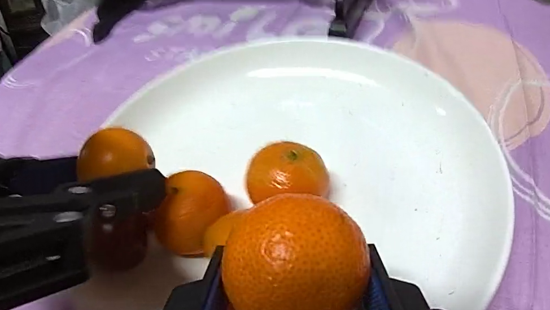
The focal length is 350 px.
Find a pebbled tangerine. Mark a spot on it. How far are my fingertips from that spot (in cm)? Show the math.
Where the fingertips would meet: pixel (301, 263), depth: about 12.9 cm
Pebbled tangerine: pixel (295, 263), depth: about 8.5 cm
Forward = object depth - fingertip depth = 8.5 - 12.9 = -4.4 cm
Right of the fingertips: about -0.2 cm
Down from the fingertips: about -1.3 cm
Straight-line distance = sqrt(forward^2 + right^2 + down^2) = sqrt((-4.4)^2 + (-0.2)^2 + (-1.3)^2) = 4.6 cm
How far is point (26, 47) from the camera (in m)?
1.27
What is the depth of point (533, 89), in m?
0.23
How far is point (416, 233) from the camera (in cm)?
17.5
